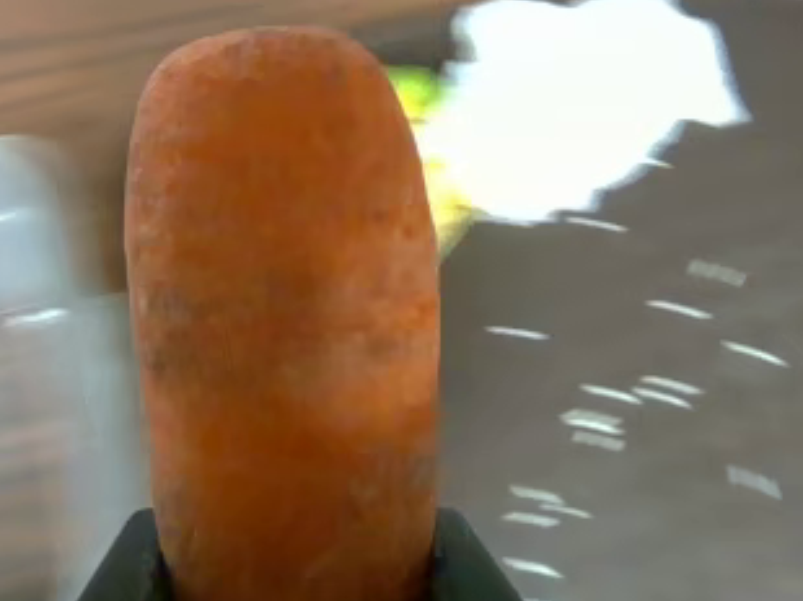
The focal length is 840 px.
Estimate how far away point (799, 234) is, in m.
0.302
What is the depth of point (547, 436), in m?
0.281
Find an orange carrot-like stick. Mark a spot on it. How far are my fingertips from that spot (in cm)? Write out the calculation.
Where the fingertips would meet: pixel (303, 555), depth ≈ 9.5 cm
Orange carrot-like stick: pixel (281, 218), depth ≈ 6.9 cm
Ahead = object depth − fingertip depth = 6.9 − 9.5 = -2.6 cm
Right of the fingertips ≈ -0.2 cm
Down from the fingertips ≈ -3.7 cm
Distance = √(ahead² + right² + down²) = √((-2.6)² + (-0.2)² + (-3.7)²) = 4.5 cm
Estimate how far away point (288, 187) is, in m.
0.070
